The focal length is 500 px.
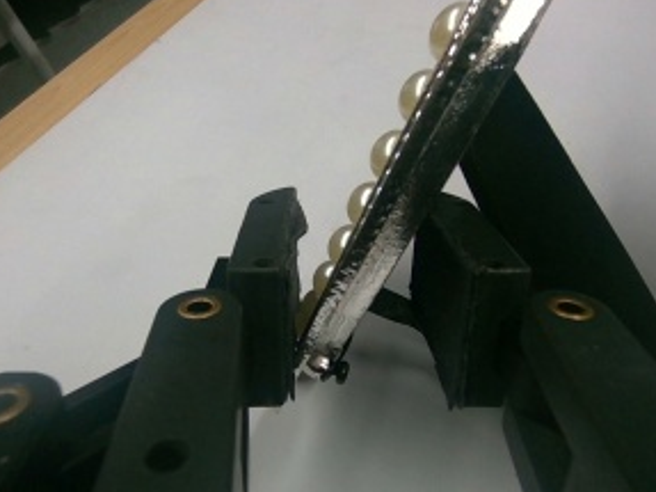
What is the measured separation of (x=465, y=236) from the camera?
0.094 m

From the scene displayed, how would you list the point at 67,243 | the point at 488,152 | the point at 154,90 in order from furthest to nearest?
the point at 154,90, the point at 67,243, the point at 488,152

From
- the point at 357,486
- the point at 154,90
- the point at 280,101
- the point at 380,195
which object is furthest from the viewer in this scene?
the point at 154,90

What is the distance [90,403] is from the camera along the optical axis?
0.070 metres

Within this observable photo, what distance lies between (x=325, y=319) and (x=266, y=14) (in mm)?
371

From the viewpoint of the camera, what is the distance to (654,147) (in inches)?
9.28

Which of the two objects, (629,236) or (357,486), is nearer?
(357,486)

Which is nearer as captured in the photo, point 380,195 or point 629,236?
point 380,195

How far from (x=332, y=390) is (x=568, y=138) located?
6.81 inches

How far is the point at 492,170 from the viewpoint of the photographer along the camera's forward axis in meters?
0.107

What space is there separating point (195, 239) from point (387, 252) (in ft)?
0.580

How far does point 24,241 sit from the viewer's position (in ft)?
0.896

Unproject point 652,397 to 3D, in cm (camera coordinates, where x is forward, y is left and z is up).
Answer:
(6.0, -4.0, -1.9)

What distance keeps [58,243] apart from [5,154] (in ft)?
0.501

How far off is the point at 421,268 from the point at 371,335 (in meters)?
0.089

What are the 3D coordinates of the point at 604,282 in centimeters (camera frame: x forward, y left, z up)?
(12.0, -6.7, -0.9)

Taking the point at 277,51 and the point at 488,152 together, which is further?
the point at 277,51

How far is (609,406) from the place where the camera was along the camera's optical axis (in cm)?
5.9

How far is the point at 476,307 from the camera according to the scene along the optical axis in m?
0.084

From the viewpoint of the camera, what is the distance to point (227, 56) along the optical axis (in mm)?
370

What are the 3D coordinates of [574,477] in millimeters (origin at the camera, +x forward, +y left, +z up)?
(61, -31, -29)

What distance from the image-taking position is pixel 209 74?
1.170 feet
